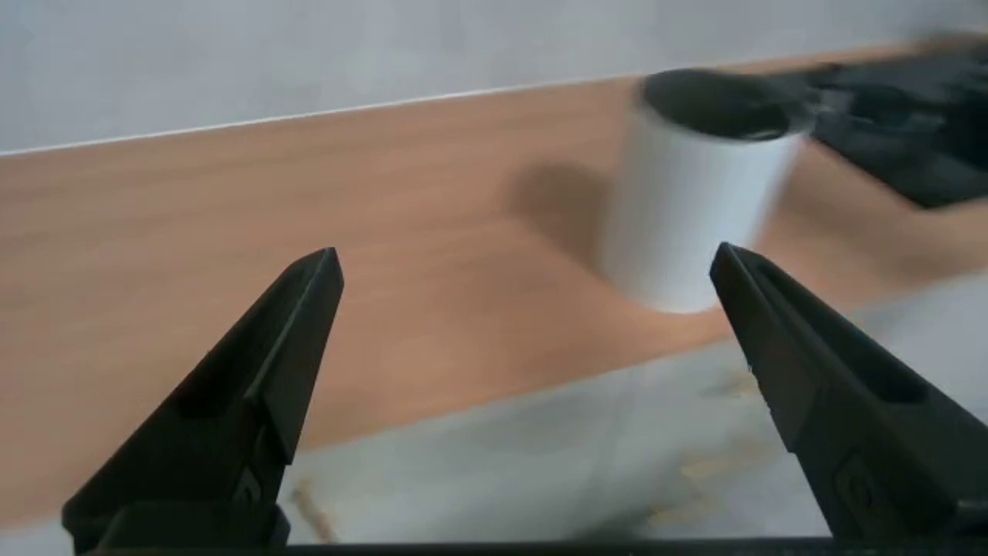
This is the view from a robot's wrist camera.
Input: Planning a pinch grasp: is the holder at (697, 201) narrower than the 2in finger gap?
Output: no
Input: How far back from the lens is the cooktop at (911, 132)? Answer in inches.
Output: around 33.4in
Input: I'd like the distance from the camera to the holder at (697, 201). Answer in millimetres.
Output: around 427mm
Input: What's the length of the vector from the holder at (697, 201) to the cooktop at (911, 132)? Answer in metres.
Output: around 0.721m
